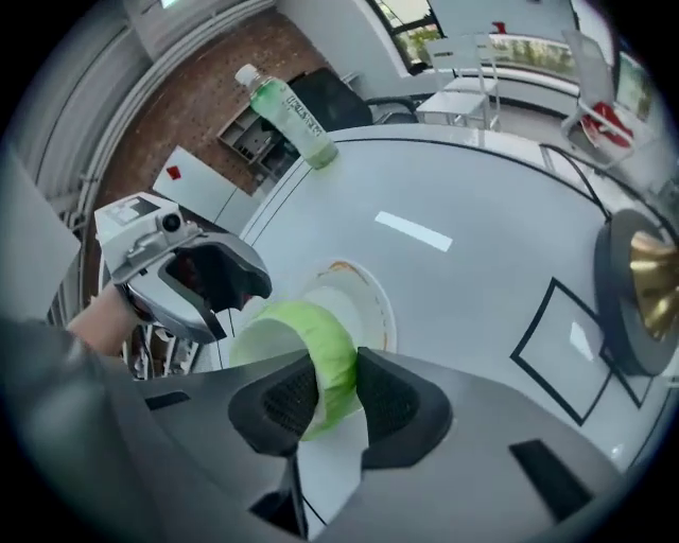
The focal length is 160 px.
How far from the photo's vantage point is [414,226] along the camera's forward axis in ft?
0.451

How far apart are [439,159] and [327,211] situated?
0.158 m

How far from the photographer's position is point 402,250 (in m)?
0.137

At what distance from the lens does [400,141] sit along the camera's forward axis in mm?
187

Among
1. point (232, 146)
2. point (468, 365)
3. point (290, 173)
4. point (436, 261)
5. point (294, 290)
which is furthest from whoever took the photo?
point (232, 146)

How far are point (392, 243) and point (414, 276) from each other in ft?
0.128

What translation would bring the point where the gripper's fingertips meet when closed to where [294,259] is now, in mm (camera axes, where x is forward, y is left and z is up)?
(116, 58, 71)

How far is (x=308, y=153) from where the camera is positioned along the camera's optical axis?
238 mm

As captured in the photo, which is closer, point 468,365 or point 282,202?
point 468,365

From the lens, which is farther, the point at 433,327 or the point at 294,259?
the point at 294,259

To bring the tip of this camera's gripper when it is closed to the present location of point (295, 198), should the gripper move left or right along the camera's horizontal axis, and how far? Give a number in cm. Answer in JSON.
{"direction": "left", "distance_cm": 7.9}

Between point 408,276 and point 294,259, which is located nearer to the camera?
point 408,276

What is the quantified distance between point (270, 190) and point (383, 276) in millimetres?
2628

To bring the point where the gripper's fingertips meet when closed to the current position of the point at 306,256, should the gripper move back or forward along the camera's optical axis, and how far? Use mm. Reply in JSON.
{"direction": "forward", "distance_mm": 103}

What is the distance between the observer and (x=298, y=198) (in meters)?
0.282

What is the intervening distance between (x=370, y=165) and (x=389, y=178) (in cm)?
5.0

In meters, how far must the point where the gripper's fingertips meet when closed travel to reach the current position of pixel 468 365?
0.097

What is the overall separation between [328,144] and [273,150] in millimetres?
2463

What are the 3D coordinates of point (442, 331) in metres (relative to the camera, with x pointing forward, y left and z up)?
(0.098, -0.073, -0.042)

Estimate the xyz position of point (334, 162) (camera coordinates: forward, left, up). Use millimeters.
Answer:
(258, 10, 199)

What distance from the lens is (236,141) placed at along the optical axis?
1.597 meters

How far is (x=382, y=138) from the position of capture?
21.2 centimetres

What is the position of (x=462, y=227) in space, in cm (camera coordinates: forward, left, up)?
(11.2, -10.2, 3.7)

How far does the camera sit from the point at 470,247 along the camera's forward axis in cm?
10.5

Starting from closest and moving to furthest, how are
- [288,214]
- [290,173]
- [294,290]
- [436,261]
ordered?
[436,261]
[294,290]
[288,214]
[290,173]

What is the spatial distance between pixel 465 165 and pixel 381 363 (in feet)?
0.664

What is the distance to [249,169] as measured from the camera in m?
1.980
